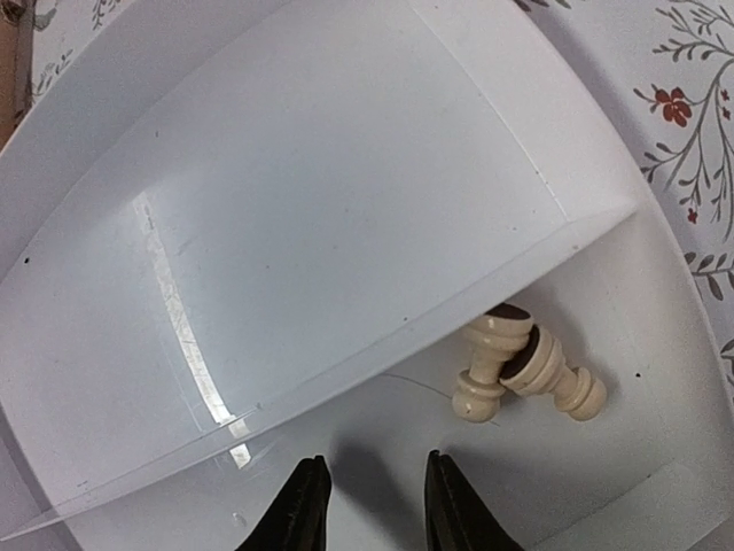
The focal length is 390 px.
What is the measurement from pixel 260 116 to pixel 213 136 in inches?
0.60

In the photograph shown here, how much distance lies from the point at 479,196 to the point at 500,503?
8.4 cm

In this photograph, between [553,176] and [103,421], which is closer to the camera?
[553,176]

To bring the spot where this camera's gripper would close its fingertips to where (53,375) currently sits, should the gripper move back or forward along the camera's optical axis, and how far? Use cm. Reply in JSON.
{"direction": "forward", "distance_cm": 2.2}

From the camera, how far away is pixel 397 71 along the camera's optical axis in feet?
0.31

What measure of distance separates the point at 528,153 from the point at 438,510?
0.292ft

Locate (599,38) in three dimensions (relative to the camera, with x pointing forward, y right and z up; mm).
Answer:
(86, 67, 68)

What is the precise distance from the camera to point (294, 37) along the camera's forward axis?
99 mm

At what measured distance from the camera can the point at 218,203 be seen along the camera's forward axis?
0.10 m

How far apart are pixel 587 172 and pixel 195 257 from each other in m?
0.11

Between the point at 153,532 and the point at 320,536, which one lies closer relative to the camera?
the point at 320,536

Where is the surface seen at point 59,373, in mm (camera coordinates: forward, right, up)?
(115, -120, -39)

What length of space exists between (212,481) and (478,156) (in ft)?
0.40

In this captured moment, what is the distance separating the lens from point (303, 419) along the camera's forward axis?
99 mm

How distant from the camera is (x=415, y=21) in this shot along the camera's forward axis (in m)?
0.09

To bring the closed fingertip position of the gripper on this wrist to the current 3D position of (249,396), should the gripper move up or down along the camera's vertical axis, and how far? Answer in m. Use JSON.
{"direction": "up", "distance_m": 0.018}

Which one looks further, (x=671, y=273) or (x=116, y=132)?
(x=116, y=132)

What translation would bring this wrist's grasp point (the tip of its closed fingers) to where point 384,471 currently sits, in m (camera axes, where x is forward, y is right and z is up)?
(0.003, 0.003, -0.001)

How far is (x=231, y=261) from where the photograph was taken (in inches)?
3.98

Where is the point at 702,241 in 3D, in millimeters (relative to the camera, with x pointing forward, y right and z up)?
(83, 95, 9)

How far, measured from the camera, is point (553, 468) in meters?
0.09

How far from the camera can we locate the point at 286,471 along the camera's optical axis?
10.0 cm

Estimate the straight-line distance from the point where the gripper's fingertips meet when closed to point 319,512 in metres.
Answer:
0.02

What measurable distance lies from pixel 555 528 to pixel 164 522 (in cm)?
13.2

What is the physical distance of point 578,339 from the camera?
9.0 cm
